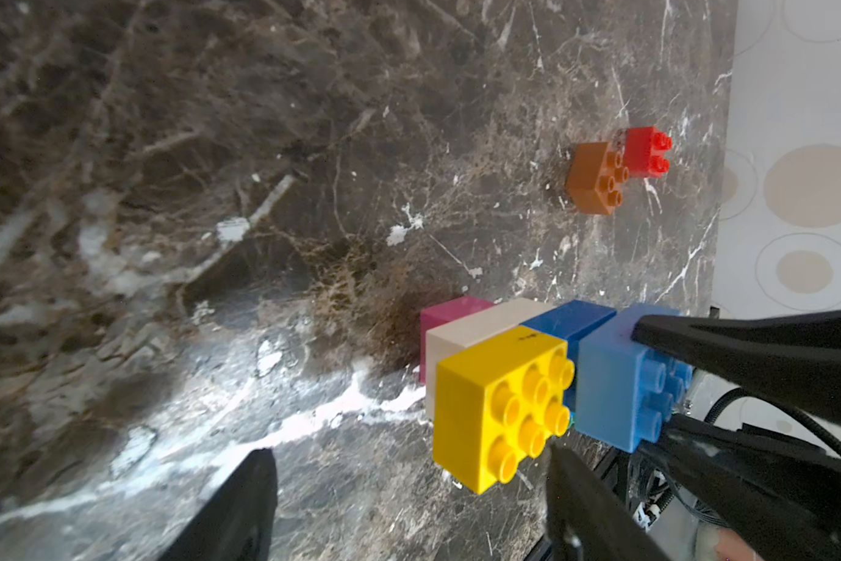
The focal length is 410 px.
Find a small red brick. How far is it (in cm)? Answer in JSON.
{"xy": [647, 149], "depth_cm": 30.3}
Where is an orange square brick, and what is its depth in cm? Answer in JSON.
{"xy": [595, 178], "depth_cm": 24.4}
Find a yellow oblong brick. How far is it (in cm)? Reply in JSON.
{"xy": [501, 406], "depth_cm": 11.8}
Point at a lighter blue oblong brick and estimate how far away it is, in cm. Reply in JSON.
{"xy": [616, 388], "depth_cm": 13.6}
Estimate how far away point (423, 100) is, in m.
0.17
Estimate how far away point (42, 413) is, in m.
0.09
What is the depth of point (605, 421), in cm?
13.9
